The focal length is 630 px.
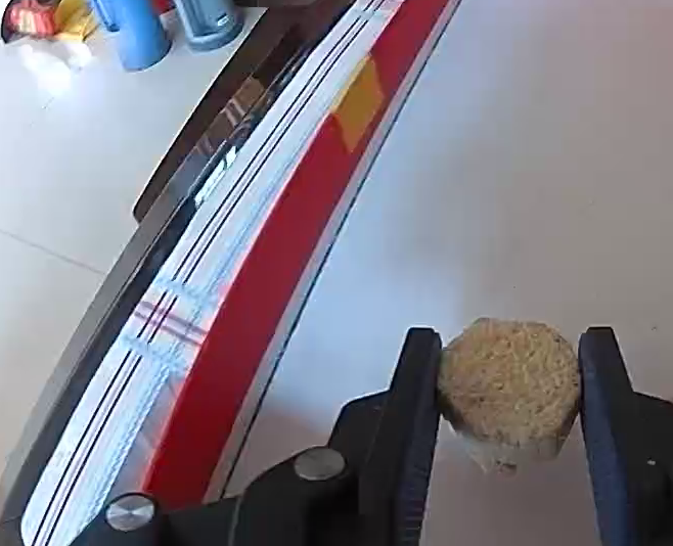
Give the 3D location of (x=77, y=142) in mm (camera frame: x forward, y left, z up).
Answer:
(1492, 677, 301)

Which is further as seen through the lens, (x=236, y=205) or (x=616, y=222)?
(x=236, y=205)

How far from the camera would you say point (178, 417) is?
12.7 centimetres

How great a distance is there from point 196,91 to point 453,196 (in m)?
1.432

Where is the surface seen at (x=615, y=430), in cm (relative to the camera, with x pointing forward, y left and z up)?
(8.3, -3.9, -2.4)

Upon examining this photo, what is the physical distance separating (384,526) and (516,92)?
15.7 cm

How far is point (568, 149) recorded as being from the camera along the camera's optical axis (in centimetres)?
17.6

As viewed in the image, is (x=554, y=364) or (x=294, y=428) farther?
(x=294, y=428)

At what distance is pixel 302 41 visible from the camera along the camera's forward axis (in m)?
0.231

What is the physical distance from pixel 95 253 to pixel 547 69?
1227mm

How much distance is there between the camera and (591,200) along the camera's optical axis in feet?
0.538

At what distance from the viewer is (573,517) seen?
121mm

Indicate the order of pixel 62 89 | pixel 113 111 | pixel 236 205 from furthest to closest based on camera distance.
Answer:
pixel 62 89 > pixel 113 111 > pixel 236 205

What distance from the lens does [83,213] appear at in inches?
53.12

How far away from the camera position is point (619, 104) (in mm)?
182

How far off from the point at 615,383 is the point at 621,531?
0.029m

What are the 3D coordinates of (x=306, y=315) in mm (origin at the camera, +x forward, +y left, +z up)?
(164, 8, -11)

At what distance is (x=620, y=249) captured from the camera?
0.503 feet

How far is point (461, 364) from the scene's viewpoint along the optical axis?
0.112m

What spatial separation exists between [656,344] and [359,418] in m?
0.083

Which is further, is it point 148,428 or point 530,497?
point 148,428

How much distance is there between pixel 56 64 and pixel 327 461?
197.0 centimetres

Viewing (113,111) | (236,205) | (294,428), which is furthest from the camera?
(113,111)
